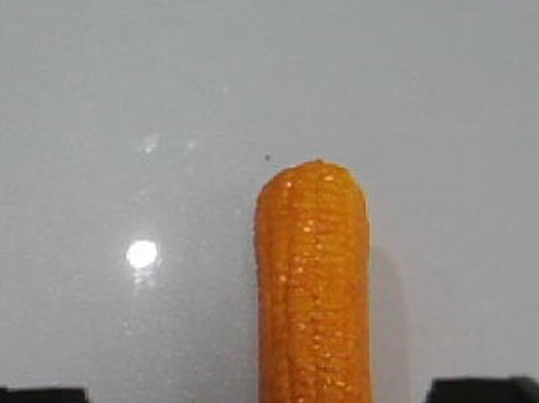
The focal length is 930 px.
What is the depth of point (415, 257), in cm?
37.9
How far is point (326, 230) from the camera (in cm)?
34.0
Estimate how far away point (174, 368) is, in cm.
37.0
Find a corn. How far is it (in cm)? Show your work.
Pixel: (311, 223)
Edge pixels: (260, 346), (367, 344)
Apparent span = sqrt((367 - 260)**2 + (346 - 344)**2) = 107 px
Actual span ~ 3.8 cm
Depth = focal length * actual span / apparent span = 930 * 3.8 / 107 = 33.0 cm
